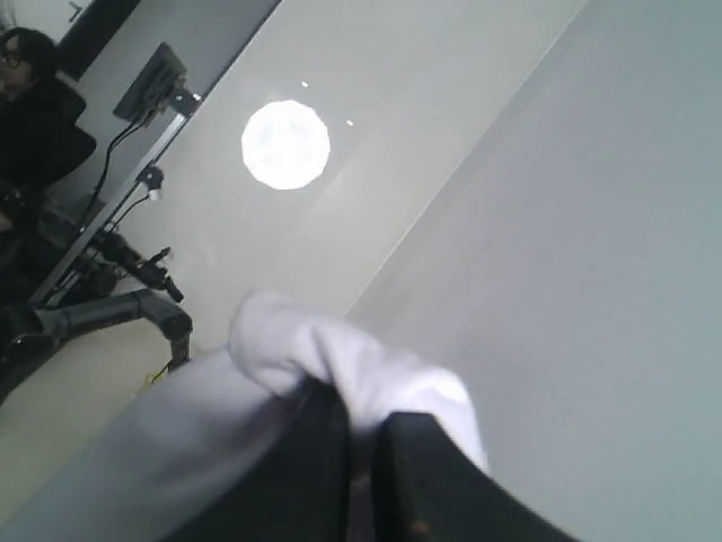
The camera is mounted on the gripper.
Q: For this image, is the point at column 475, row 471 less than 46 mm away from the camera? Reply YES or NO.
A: NO
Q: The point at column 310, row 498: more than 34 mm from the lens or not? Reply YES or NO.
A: YES
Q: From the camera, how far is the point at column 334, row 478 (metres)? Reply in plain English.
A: The point at column 334, row 478 lies at roughly 0.075 m from the camera.
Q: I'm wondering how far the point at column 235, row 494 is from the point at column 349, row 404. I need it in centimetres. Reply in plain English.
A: The direct distance between the point at column 349, row 404 and the point at column 235, row 494 works out to 3.0 cm.
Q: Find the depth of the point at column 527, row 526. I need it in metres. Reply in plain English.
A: From where the picture was taken, the point at column 527, row 526 is about 0.063 m away.
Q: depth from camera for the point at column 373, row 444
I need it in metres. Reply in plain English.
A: Looking through the camera, the point at column 373, row 444 is about 0.094 m away.
